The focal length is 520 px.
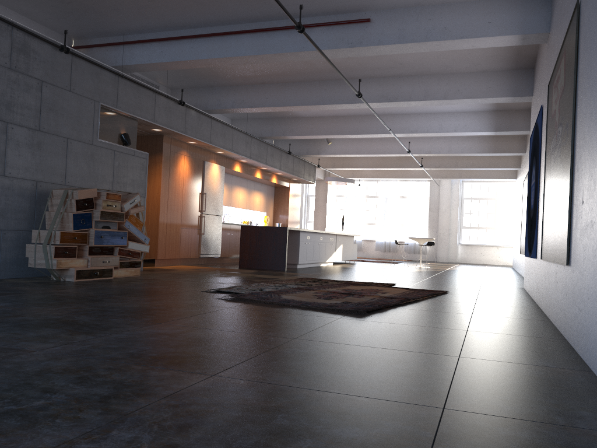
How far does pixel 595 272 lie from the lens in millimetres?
3048

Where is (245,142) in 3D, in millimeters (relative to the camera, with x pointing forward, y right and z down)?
(13028, -1903, -2352)

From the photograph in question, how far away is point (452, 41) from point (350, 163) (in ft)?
40.7

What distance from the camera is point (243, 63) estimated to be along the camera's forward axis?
826cm

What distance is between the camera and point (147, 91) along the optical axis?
9.32 m

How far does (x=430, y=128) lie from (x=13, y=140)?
358 inches

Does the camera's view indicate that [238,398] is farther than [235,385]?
No

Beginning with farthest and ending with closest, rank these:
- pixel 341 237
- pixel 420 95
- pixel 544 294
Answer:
pixel 341 237 > pixel 420 95 > pixel 544 294

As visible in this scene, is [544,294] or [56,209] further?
[56,209]

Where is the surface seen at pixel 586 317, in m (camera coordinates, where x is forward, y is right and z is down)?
(3.26, 1.68, 0.52)

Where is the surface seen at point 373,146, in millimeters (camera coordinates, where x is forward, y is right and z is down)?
(16145, 1671, -2787)

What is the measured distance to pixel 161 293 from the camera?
5944 mm

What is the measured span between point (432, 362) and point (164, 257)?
872 centimetres

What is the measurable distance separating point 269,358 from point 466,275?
10.6 metres

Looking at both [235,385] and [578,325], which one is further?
[578,325]

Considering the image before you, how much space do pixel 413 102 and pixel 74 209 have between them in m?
6.41

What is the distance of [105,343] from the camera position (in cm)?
314

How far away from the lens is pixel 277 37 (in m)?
7.75

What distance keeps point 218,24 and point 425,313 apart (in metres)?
5.59

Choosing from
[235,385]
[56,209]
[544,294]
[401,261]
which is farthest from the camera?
[401,261]

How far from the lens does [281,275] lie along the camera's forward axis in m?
9.91

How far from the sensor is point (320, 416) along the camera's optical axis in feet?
6.60

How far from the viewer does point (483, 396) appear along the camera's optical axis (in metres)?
2.39
